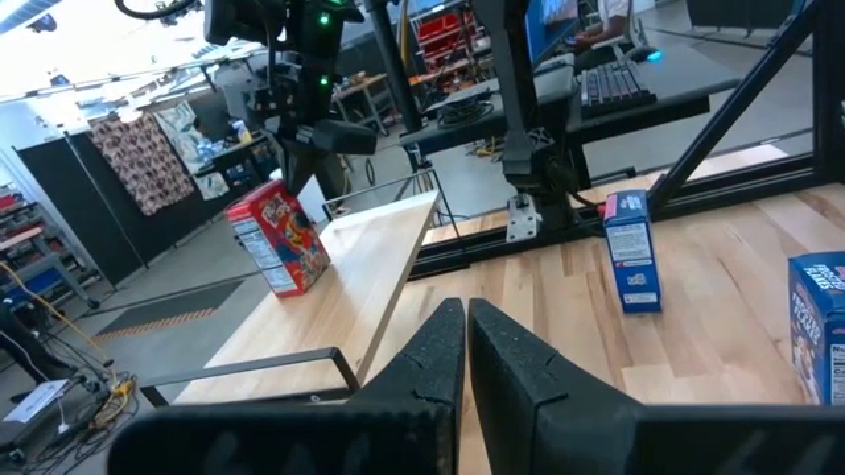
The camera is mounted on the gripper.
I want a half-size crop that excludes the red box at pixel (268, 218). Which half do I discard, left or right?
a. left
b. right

a

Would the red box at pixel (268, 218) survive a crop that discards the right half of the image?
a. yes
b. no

a

